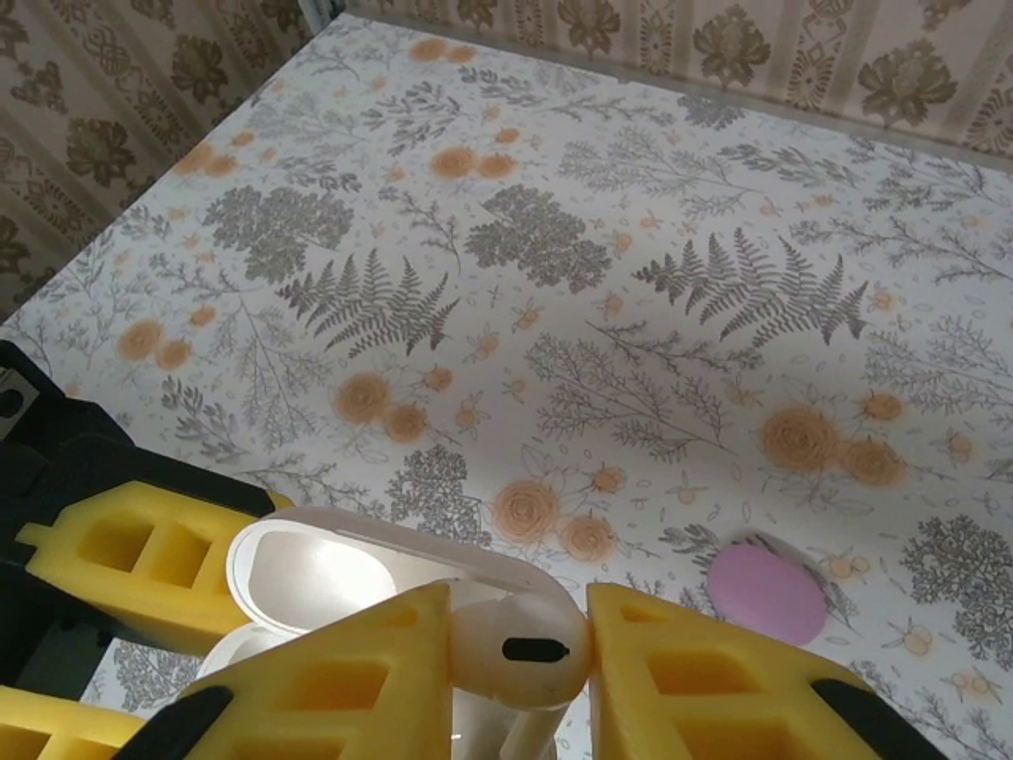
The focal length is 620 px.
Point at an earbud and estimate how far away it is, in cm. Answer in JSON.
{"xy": [523, 645], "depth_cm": 8.0}
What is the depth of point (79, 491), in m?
0.108
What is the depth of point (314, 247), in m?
0.528
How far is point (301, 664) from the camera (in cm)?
6.9
